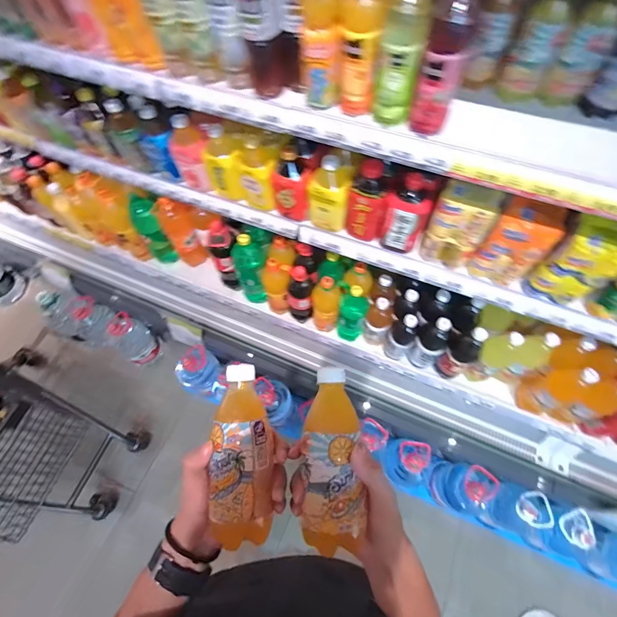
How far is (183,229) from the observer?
1251mm

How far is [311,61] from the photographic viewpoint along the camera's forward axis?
1.817 feet

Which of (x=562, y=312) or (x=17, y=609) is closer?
(x=562, y=312)

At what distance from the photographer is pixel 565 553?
1118 millimetres

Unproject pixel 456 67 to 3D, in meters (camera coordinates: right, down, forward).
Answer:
(0.208, -0.340, 0.489)

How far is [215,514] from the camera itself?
1.103 feet

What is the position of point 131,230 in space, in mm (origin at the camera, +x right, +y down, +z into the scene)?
(-642, -281, 1253)

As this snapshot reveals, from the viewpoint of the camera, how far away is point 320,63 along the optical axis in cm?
55.3

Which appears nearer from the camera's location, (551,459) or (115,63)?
(115,63)

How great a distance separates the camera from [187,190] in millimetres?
1001

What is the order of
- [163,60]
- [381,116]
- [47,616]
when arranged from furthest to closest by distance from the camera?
[47,616] → [163,60] → [381,116]

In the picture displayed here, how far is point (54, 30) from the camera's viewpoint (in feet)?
2.391

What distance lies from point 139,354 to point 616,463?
5.893ft

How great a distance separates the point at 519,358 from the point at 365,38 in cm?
94.0

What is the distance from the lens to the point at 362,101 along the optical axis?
583mm

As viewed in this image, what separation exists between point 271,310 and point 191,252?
395 millimetres

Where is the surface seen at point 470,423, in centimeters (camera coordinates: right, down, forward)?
(55.7, 39.7, 119.1)

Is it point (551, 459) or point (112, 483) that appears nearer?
point (551, 459)

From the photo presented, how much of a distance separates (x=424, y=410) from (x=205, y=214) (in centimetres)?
102.3

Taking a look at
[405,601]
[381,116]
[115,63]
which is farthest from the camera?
[115,63]

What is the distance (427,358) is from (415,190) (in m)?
0.570

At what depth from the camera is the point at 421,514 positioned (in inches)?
52.88

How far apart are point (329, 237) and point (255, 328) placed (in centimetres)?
54.2
